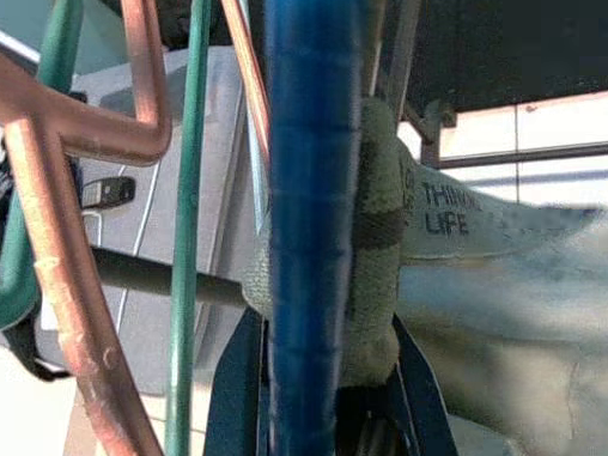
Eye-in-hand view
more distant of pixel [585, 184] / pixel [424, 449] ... pixel [585, 184]
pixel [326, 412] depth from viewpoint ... 6.2 cm
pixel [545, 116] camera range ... 75.8 cm
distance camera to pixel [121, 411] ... 6.7 cm
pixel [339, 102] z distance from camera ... 5.7 cm
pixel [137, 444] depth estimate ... 7.1 cm
